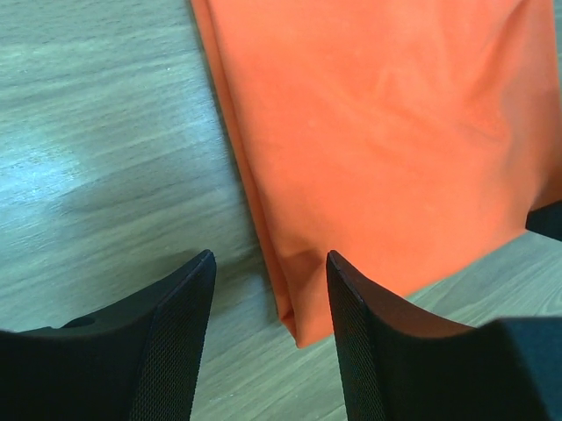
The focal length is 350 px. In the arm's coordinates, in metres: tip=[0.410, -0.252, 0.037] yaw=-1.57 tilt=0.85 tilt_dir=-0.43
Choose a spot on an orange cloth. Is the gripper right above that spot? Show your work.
Orange cloth: at (392, 124)
Going straight down, the gripper lands at: (254, 249)
Offset right in the picture ~ 0.070 m
Offset up in the picture ~ 0.061 m
Picture right, in the arm's axes = (cos(yaw), sin(yaw)) = (cos(-1.57), sin(-1.57)) = (0.001, -1.000)
Picture up, in the arm's axes = (-sin(yaw), cos(yaw)) = (1.000, 0.001)
Move = offset right * picture right + offset up * picture up = 0.070 * (0.001, -1.000) + 0.061 * (1.000, 0.001) = (0.061, -0.070) m
New position = tip + move = (0.410, -0.252) + (0.061, -0.070) = (0.471, -0.322) m
Distance to move = sqrt(0.061**2 + (-0.070)**2) = 0.093 m
Lined up (within 0.02 m)? 0.093 >= 0.02, so no
